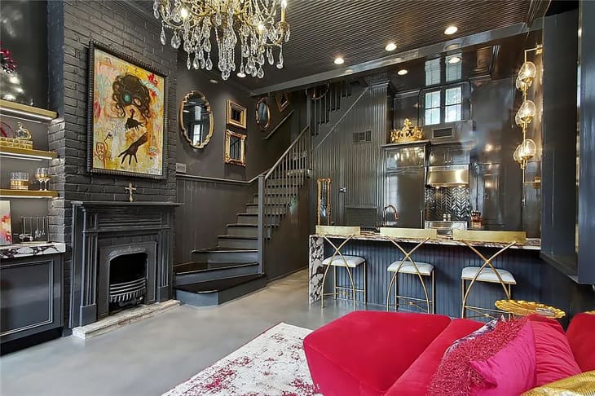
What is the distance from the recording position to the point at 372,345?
1768 mm

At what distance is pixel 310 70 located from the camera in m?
5.63

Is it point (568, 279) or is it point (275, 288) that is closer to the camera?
point (568, 279)

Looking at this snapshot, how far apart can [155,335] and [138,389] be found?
101 cm

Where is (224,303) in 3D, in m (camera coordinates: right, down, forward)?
(-1.01, 1.46, 4.24)

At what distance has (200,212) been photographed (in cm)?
552

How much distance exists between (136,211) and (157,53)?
2239 millimetres

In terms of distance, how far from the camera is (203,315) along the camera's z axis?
3768 millimetres

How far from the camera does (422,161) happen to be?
21.5 feet

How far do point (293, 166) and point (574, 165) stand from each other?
200 inches

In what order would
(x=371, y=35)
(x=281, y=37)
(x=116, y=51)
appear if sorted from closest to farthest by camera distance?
(x=281, y=37), (x=116, y=51), (x=371, y=35)

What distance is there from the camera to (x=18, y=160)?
10.3 feet

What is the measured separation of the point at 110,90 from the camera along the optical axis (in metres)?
3.66

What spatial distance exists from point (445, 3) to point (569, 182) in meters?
2.64

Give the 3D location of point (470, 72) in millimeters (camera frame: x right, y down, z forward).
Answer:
(3557, -2569, 6281)

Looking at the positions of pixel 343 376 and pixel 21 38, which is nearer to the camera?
pixel 343 376

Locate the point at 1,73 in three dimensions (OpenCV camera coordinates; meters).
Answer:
(-2.92, -1.23, 3.02)

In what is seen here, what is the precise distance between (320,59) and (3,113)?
4.24 metres

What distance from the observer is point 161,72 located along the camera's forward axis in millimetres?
4297

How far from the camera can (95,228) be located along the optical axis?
134 inches

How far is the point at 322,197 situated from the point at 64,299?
5.45 metres

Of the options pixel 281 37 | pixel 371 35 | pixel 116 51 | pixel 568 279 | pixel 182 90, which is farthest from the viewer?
pixel 182 90

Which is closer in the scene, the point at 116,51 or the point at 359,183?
the point at 116,51
